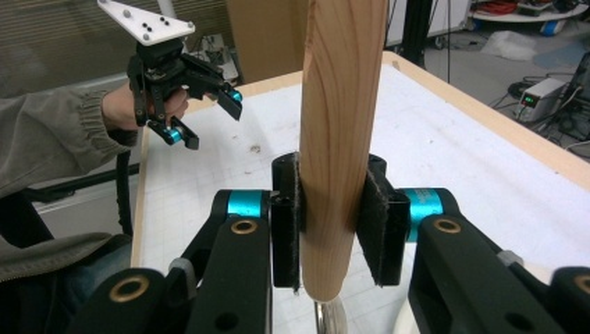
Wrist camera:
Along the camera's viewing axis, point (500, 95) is 1721 mm out.
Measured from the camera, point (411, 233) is 80 mm away.
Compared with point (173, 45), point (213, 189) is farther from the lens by 60 mm.
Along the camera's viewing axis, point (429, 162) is 409 mm out.
